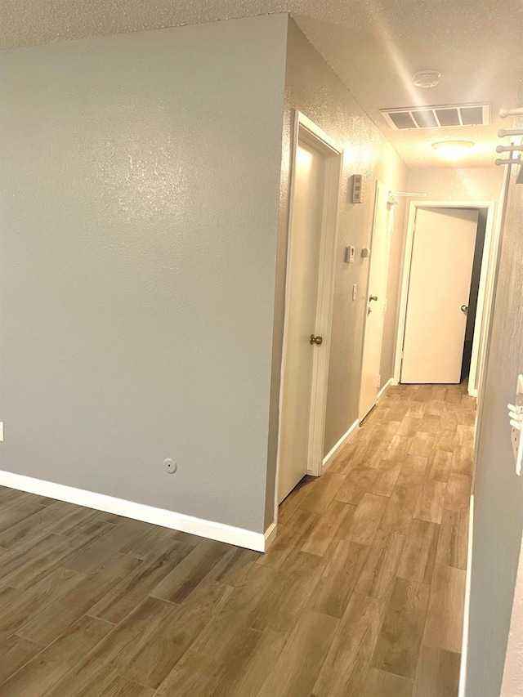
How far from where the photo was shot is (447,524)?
9.67ft

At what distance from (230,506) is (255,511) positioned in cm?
13

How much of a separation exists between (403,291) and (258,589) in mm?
4523

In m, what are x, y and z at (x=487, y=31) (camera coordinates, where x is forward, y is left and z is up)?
(2.34, -1.00, 1.40)

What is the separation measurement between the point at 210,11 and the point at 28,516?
261cm

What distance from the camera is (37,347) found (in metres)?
2.95

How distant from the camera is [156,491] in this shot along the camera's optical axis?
9.11 ft

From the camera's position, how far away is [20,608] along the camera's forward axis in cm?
210

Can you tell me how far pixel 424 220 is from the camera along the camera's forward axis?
598 centimetres

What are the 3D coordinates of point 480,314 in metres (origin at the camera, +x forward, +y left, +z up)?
(5.84, -2.42, 0.38)

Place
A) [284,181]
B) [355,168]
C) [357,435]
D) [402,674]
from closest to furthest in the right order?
[402,674] → [284,181] → [355,168] → [357,435]

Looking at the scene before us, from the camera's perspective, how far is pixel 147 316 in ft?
8.72

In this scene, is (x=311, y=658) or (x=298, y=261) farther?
(x=298, y=261)

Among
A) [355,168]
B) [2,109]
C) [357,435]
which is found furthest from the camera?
[357,435]

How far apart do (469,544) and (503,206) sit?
1.87m

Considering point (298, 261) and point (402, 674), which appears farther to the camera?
point (298, 261)

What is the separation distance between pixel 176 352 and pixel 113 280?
51 centimetres

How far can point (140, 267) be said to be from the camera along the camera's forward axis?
2.63 metres

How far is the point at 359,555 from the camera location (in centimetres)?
259

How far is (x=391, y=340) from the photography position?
5.87 m

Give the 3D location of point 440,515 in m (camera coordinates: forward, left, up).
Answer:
(3.05, -1.04, -0.96)

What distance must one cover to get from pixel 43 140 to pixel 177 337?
126cm

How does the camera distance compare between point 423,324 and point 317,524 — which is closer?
point 317,524
